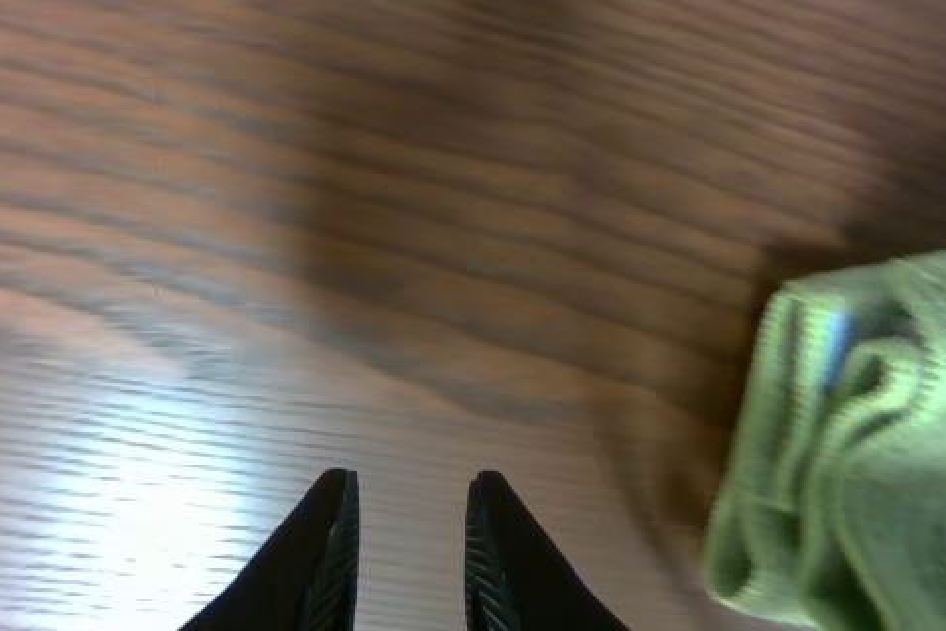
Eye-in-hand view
Horizontal and vertical move so the jaws point at the cloth at x=870, y=531? 0.123 m to the right, 0.062 m down
Give me the range from the camera to the cloth at x=870, y=531. 0.167 m
